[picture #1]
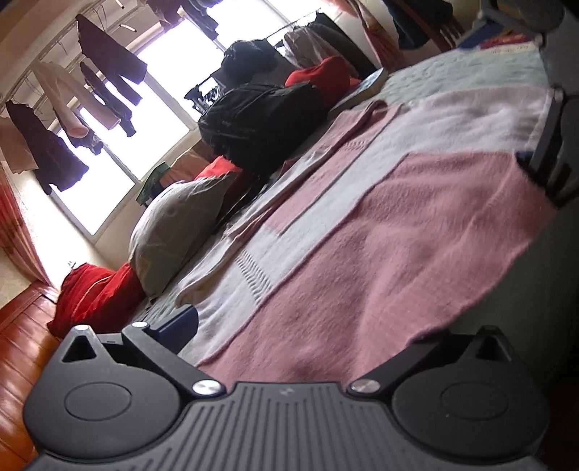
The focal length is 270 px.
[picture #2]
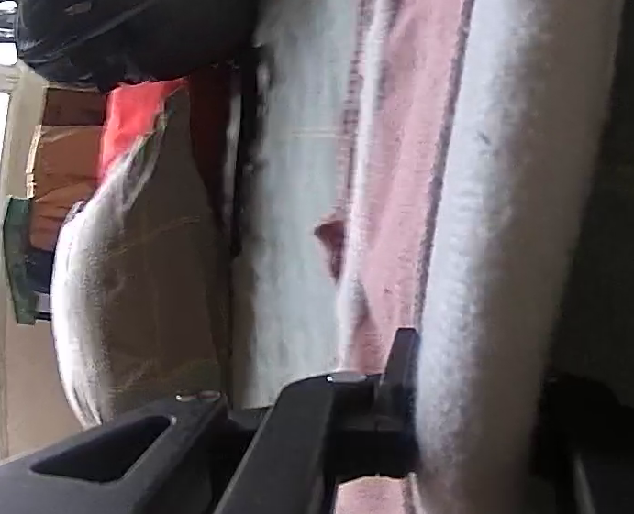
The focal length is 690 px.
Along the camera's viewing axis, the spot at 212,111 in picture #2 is 31.6 inches out.
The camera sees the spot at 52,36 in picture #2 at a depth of 29.9 inches.
